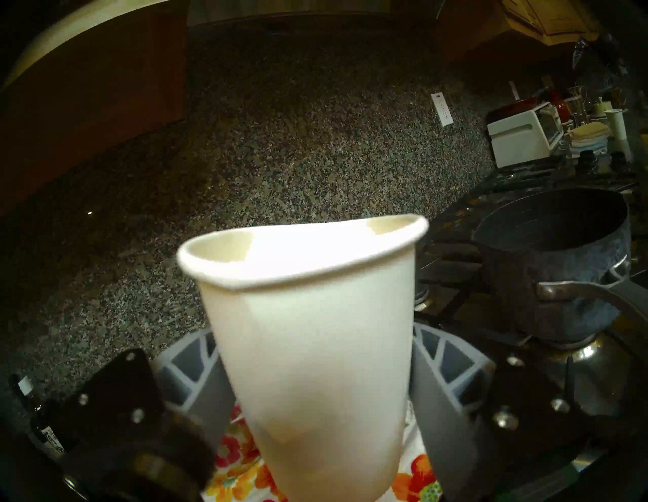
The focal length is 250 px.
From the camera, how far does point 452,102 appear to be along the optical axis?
78.9 centimetres

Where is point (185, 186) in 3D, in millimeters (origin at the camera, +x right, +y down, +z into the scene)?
(-247, -117, 419)

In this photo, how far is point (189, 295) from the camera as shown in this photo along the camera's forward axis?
1.396 ft

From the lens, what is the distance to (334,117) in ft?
1.84

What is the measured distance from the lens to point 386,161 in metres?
0.64

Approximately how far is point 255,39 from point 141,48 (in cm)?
34.5

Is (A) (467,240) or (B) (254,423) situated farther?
(A) (467,240)

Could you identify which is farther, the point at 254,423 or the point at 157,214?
the point at 157,214

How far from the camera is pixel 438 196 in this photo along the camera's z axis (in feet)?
2.44

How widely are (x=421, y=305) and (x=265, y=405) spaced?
1.050ft

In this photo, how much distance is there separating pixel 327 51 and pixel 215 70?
28.7 centimetres

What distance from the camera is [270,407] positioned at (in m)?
0.07

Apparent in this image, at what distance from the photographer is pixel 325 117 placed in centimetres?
55.1

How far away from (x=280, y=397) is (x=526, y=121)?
112.4cm

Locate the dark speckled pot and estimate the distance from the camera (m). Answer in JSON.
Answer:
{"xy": [553, 266], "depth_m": 0.157}

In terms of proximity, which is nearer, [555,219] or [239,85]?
[555,219]

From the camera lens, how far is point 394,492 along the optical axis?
0.16 m

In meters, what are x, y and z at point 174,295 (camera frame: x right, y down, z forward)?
(-0.263, 0.077, 0.413)
